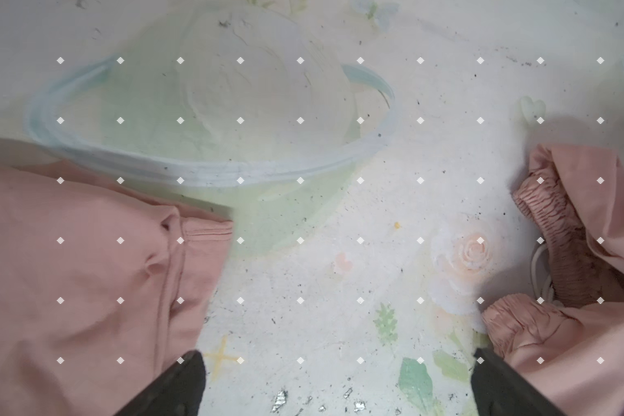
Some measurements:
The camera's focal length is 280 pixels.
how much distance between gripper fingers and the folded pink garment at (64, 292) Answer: 19 centimetres
